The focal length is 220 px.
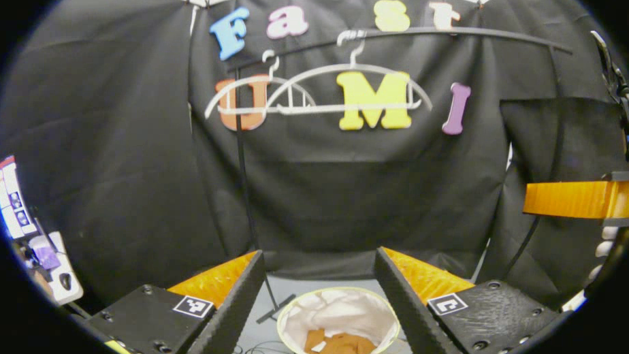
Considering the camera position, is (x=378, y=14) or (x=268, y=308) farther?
(x=268, y=308)

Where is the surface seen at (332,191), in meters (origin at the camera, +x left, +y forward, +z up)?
(-0.085, 1.056, -0.081)

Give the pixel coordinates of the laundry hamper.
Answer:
[336,329]

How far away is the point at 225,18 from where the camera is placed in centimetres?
81.7

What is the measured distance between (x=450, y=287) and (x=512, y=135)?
1147 millimetres

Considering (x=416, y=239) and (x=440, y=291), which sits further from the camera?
(x=416, y=239)

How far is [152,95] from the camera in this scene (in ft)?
2.449

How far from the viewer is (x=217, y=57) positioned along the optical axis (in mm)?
918

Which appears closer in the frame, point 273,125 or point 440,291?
point 440,291

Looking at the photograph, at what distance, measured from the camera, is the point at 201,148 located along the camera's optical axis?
3.544 ft

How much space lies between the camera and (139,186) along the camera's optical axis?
0.754 metres

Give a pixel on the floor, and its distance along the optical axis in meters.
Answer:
[287,291], 1.143 meters

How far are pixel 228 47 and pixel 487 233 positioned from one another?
1.848 metres

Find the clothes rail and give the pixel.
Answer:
(431, 30)

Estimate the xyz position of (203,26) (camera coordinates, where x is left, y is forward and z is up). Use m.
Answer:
(0.662, 0.843, 0.944)

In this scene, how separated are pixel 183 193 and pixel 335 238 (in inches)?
33.27

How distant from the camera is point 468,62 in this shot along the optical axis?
2.306ft

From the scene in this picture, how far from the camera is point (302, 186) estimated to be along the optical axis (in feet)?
3.502

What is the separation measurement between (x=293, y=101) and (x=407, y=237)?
0.987 metres

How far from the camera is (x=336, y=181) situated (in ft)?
3.395
